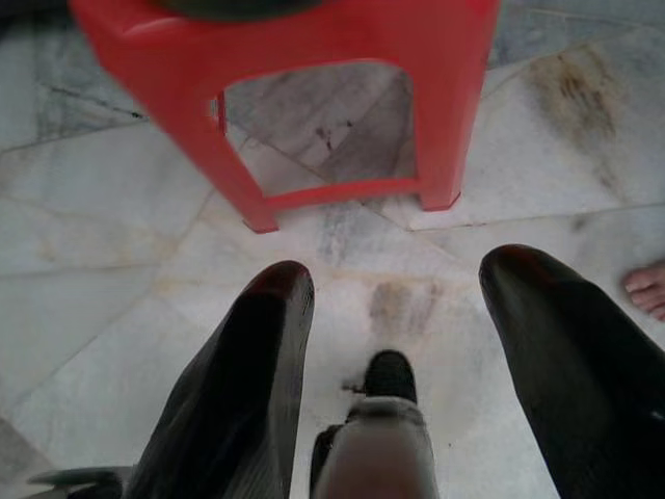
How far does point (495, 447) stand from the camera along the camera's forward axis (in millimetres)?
598

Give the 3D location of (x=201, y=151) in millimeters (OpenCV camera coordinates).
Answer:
(-123, -87, 391)

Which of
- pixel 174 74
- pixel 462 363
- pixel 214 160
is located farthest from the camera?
pixel 462 363

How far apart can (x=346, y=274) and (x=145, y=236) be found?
1.149 ft

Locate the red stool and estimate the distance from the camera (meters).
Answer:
(301, 84), 0.706 meters

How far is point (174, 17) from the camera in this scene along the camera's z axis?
23.6cm

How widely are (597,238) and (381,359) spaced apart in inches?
14.33

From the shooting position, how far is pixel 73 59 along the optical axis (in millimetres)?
813

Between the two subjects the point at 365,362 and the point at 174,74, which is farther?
the point at 365,362

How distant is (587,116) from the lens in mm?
639

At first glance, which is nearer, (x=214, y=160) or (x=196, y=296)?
(x=214, y=160)

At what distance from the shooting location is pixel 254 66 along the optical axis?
263 mm

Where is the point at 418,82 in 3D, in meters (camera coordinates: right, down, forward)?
(0.061, -0.118, 0.305)

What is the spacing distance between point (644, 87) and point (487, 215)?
30.4 cm

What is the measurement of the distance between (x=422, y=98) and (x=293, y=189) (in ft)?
1.256

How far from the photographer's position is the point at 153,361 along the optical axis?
0.687 metres

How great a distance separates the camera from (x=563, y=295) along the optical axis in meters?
0.073

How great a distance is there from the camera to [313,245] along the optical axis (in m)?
0.672
